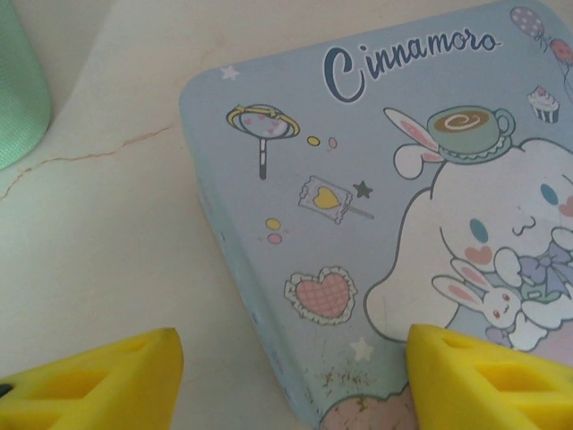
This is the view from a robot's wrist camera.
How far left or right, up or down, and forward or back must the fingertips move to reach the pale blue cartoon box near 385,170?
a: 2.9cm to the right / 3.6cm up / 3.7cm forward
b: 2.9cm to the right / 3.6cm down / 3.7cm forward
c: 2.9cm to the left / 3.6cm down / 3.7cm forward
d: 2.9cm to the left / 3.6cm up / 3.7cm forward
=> a
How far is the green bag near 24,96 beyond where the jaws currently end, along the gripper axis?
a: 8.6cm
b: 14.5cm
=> a
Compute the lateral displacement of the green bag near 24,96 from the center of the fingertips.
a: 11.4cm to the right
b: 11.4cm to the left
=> b
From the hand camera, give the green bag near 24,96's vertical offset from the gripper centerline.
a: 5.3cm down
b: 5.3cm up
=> b
